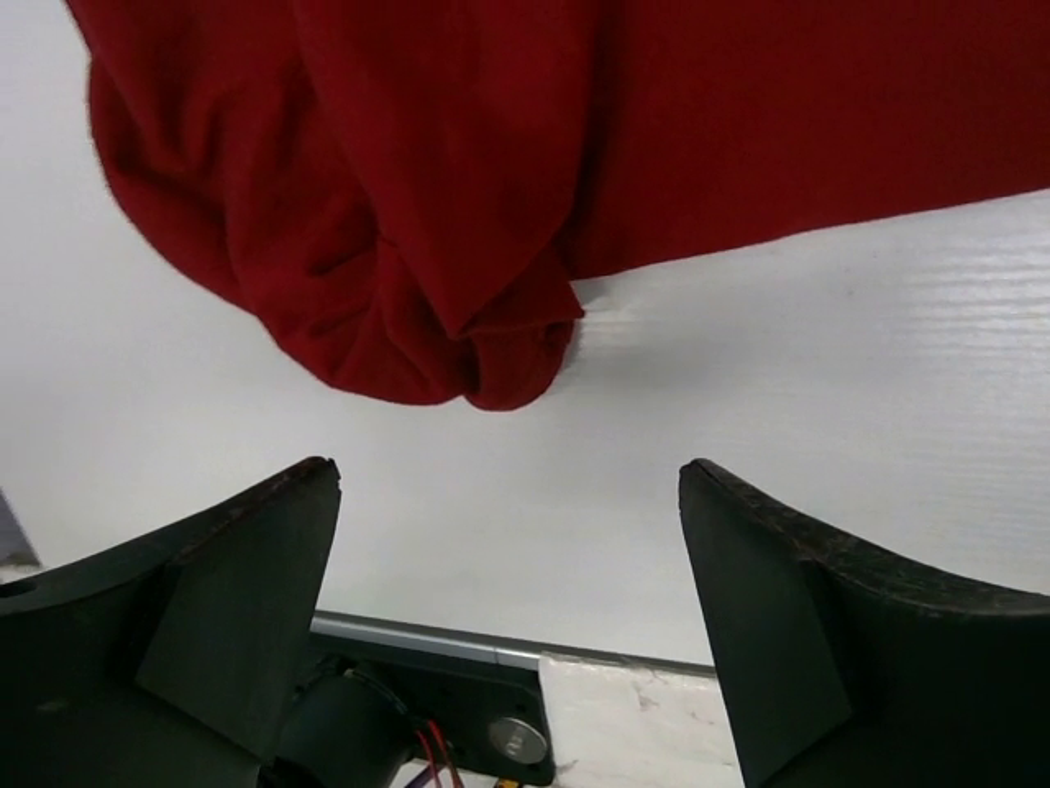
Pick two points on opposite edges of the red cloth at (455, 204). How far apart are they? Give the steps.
Actual span: about 26.2 cm
Opposite edges: (120, 204), (954, 204)
Apparent span = 954 - 120 = 834 px
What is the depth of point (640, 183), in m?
0.186
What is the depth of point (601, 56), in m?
0.173
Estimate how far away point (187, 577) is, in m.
0.089
